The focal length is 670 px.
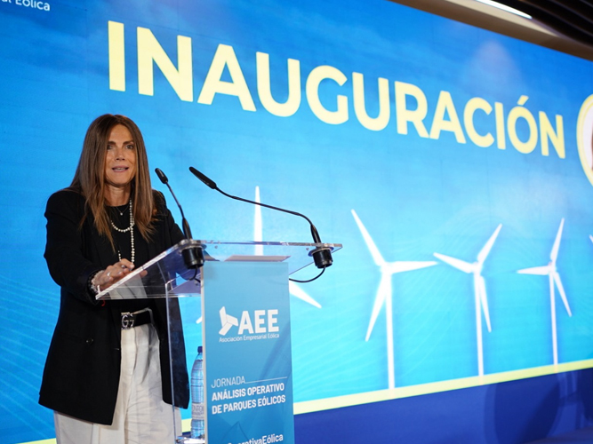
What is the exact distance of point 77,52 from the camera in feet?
10.5

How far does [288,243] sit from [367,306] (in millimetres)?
2476

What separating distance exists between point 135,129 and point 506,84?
12.4ft

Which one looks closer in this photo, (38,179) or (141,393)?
(141,393)

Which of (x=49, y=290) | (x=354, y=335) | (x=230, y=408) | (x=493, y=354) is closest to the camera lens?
(x=230, y=408)

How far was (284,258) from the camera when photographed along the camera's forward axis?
5.73 ft

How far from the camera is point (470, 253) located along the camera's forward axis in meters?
4.61

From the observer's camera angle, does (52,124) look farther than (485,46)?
No

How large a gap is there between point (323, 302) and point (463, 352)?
1.22 metres

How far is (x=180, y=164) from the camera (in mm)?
3434

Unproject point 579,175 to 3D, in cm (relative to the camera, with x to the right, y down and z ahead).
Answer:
(233, -38, 556)

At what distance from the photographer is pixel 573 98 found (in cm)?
565

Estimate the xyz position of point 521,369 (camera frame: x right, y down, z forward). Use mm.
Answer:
(1612, 1061, 4832)

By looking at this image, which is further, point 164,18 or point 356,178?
point 356,178

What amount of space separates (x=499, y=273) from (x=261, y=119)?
2.12 meters

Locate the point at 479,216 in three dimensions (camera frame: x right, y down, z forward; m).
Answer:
(1.28, -0.04, 4.71)

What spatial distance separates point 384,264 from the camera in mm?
4150

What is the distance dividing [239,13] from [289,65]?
407mm

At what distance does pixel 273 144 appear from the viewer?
149 inches

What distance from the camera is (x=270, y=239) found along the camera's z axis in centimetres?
369

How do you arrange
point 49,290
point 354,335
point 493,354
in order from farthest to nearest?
point 493,354 > point 354,335 > point 49,290

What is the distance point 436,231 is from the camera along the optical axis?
14.6ft

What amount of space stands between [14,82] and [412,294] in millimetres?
2597
